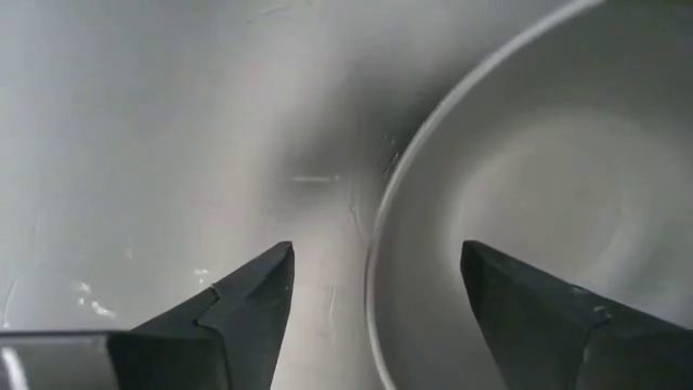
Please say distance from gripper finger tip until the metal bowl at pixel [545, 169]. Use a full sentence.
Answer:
From the end effector fingertips to the metal bowl at pixel [545, 169] it is 3 inches.
